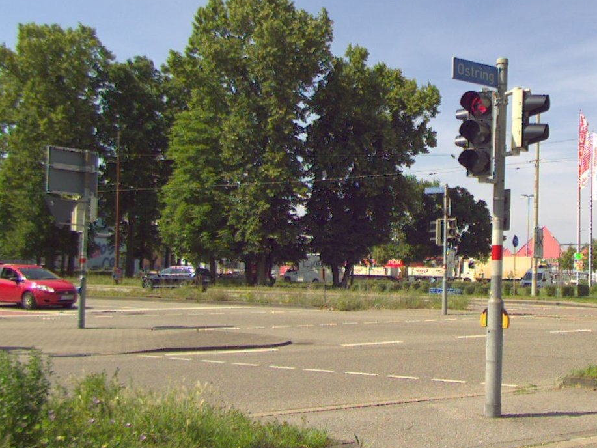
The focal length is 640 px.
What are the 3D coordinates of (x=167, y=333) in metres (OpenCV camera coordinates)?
(-2.74, 2.25, 13.90)

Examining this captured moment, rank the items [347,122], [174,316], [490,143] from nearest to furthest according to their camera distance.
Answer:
[490,143] → [174,316] → [347,122]

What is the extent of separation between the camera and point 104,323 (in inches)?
653

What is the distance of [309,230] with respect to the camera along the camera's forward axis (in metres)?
50.0

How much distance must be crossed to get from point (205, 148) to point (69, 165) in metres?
35.1

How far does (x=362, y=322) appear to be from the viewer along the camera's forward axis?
16962 millimetres

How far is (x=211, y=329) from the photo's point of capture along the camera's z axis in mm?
14604

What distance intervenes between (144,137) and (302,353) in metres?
59.0

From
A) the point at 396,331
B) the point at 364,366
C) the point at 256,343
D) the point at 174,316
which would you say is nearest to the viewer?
the point at 364,366

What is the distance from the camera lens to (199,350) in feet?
38.2

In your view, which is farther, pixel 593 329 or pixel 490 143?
pixel 593 329

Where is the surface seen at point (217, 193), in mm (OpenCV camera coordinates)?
(-5835, -2144, 48073)

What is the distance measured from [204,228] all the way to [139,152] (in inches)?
956

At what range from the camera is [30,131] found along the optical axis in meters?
59.4

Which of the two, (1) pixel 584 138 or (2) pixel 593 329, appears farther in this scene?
(1) pixel 584 138

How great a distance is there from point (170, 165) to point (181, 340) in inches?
1639

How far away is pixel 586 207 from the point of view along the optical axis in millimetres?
46179

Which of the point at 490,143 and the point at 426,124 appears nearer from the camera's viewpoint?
the point at 490,143

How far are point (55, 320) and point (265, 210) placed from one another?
31.4 m

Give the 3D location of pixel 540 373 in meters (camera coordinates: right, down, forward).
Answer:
(3.30, 1.97, 8.41)

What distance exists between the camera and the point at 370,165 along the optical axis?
4869 cm

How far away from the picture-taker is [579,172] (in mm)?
40710

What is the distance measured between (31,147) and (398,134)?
32316 mm
